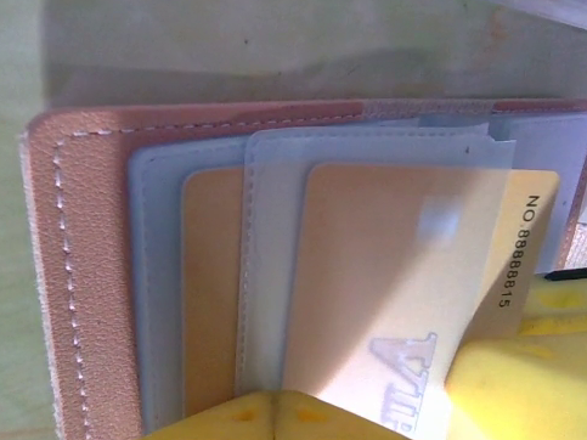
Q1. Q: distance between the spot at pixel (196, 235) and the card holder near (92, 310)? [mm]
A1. Roughly 19 mm in a straight line.

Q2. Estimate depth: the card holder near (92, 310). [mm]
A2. 68 mm.

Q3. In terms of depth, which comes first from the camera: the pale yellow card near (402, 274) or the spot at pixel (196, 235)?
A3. It looks like the spot at pixel (196, 235) is nearer.

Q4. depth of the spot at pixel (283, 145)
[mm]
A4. I'd estimate 74 mm.

